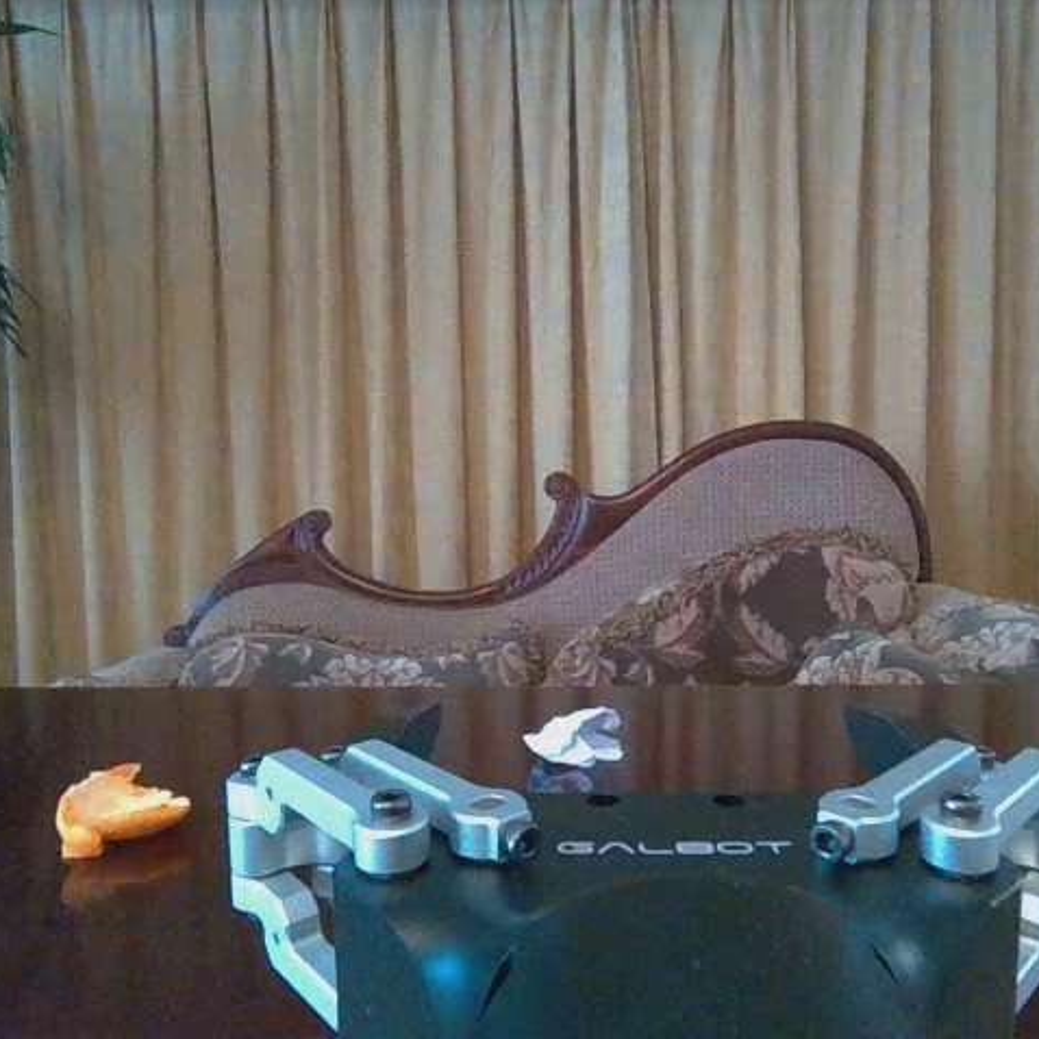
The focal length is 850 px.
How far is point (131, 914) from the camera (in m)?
0.369
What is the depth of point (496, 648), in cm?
171.5
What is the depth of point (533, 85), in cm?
233.5
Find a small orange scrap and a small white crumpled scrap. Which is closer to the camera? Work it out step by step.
Small orange scrap: at (118, 807), depth ~ 43.4 cm
Small white crumpled scrap: at (574, 737), depth ~ 52.7 cm
Comparison: 43.4 < 52.7
Answer: small orange scrap
